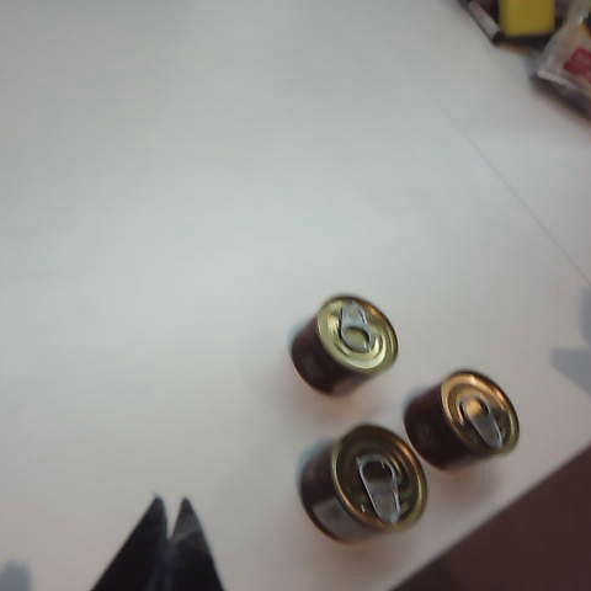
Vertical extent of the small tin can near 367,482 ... 37 mm
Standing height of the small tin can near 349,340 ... 36 mm
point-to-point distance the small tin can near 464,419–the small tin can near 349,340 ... 80 mm
